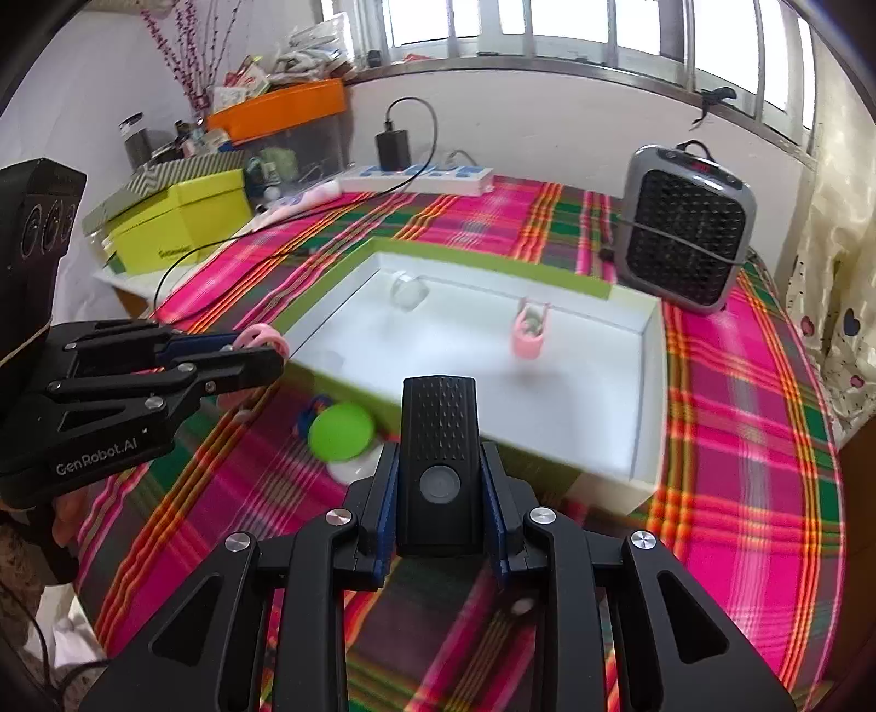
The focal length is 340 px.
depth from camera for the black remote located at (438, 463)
0.105 m
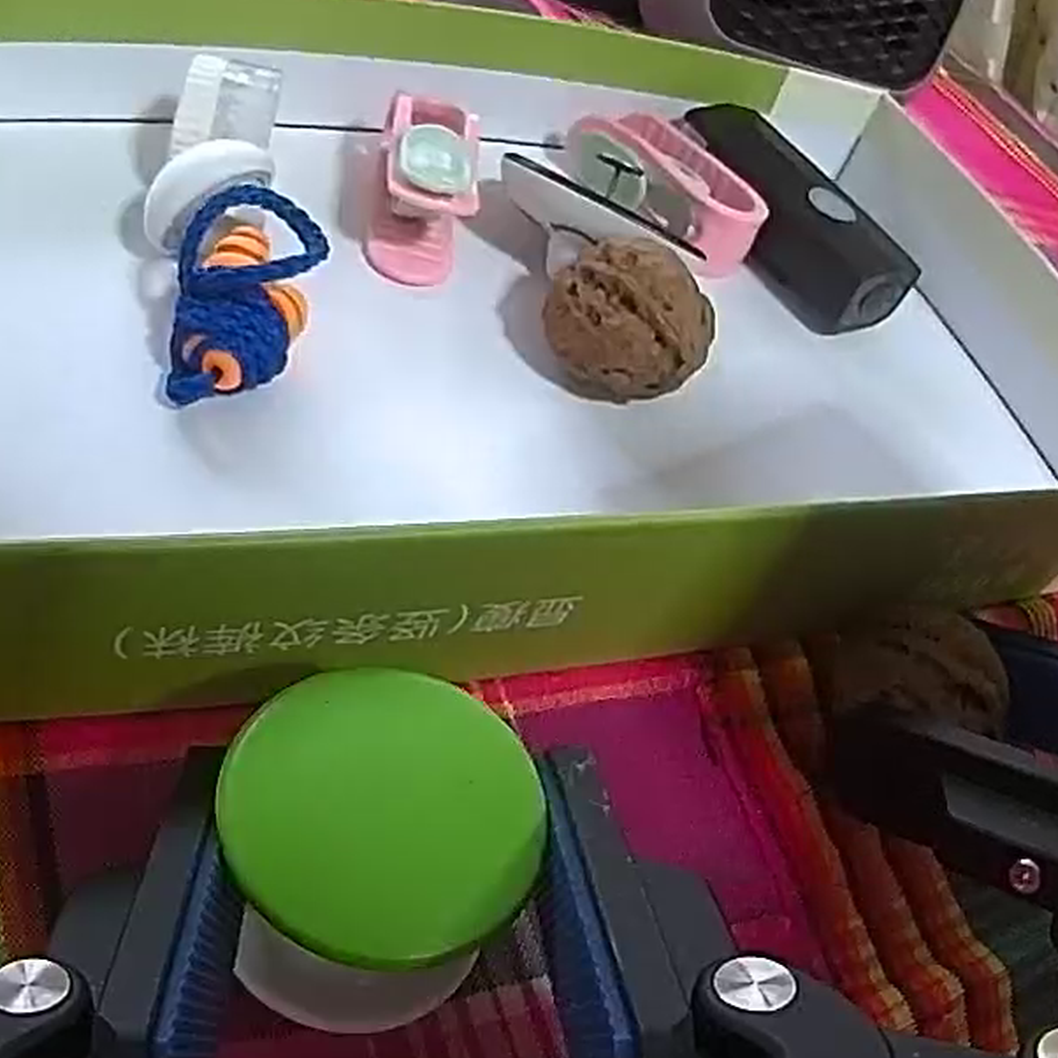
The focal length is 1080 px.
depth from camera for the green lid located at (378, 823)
0.103 m
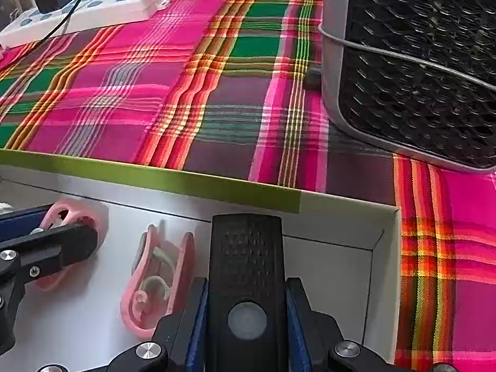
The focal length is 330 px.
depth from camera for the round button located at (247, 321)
0.101 m
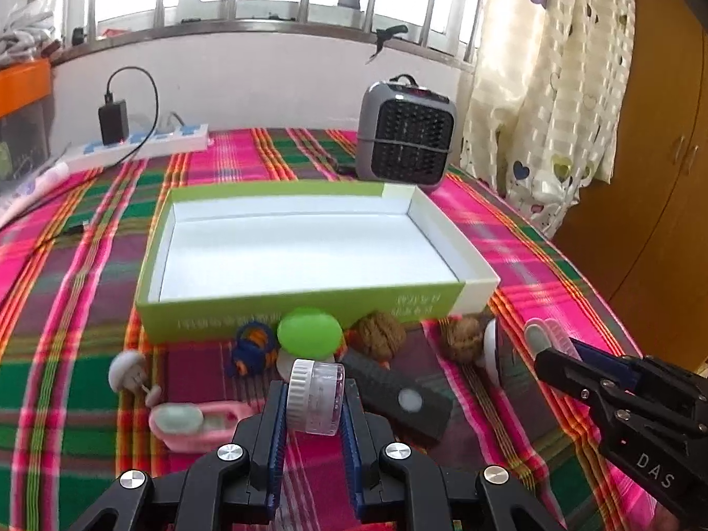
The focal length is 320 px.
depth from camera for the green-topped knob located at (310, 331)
0.165 m
